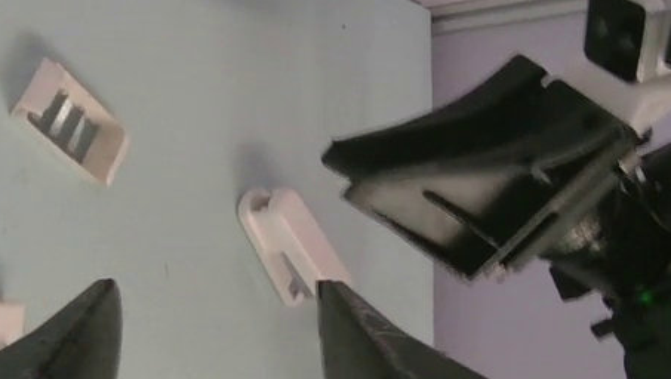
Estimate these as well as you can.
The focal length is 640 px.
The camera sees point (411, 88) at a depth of 73.0 cm.
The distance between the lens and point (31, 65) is 28.7 cm.
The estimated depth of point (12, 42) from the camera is 27.7 cm.
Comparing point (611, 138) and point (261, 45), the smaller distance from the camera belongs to point (611, 138).
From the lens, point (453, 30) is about 81.0 cm away.
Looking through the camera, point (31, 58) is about 28.7 cm away.
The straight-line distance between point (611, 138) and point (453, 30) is 53.0 cm.
